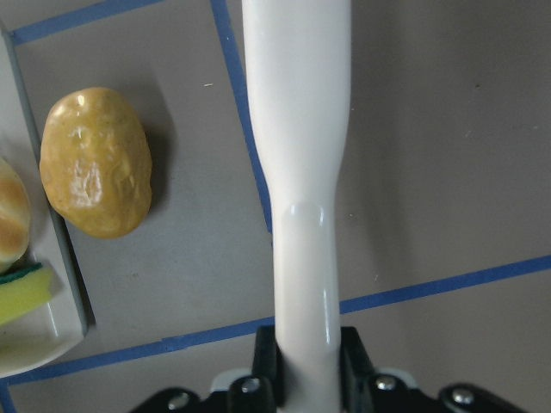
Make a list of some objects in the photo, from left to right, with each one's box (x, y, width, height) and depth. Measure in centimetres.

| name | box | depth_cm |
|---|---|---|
| yellow green sponge | [0, 263, 53, 62] | 27.5 |
| bread roll | [0, 157, 31, 117] | 26.3 |
| white tray | [0, 33, 87, 346] | 30.3 |
| yellow potato | [40, 88, 112, 150] | 22.7 |

